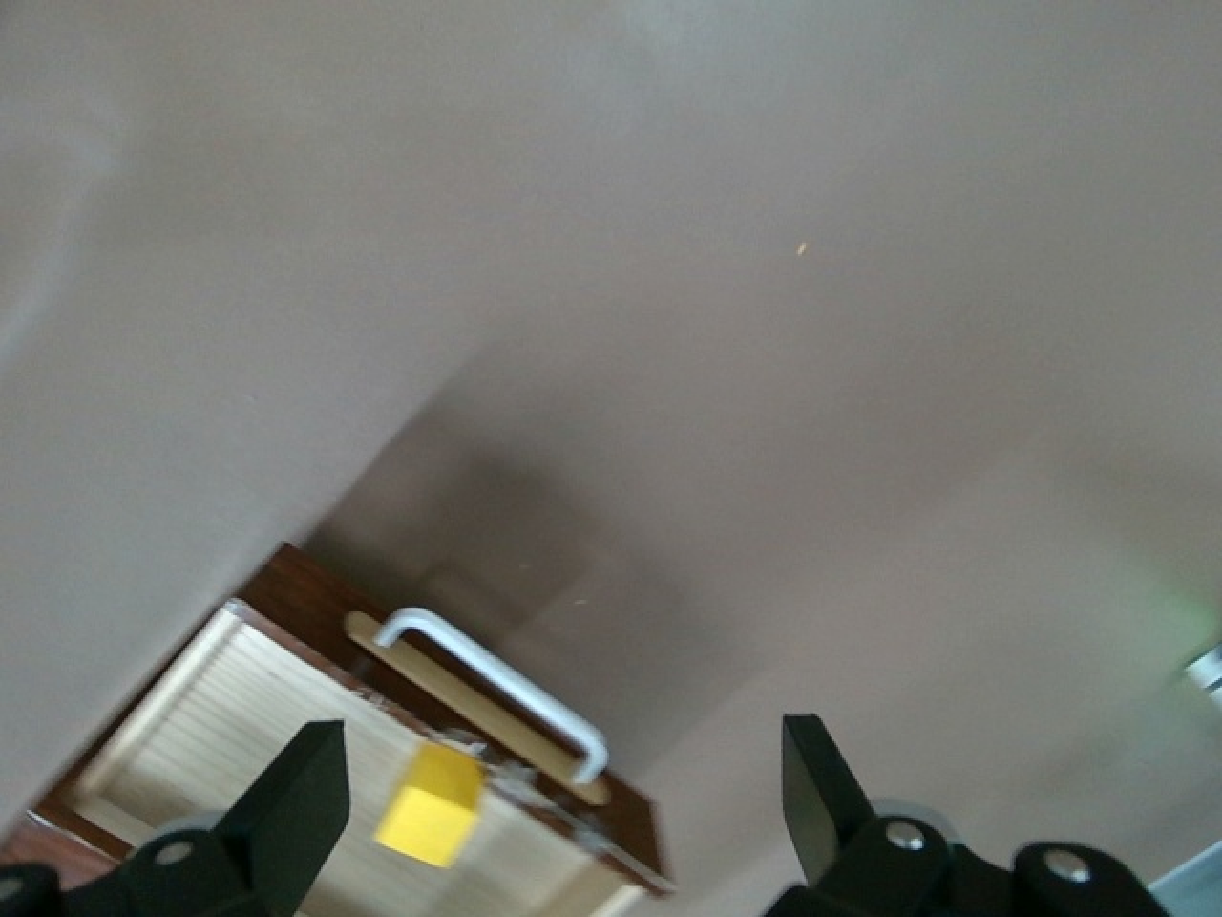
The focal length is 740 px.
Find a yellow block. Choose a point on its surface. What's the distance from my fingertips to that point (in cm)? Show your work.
Where the fingertips would meet: pixel (566, 730), depth ≈ 16.4 cm
Yellow block: pixel (428, 803), depth ≈ 45.3 cm
Ahead = object depth - fingertip depth = 45.3 - 16.4 = 28.9 cm
Right of the fingertips ≈ -10.4 cm
Down from the fingertips ≈ 15.1 cm
Straight-line distance = sqrt(ahead^2 + right^2 + down^2) = sqrt(28.9^2 + (-10.4)^2 + 15.1^2) = 34.2 cm
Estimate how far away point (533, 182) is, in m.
0.49
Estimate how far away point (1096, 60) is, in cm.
46.8
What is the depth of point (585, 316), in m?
0.52
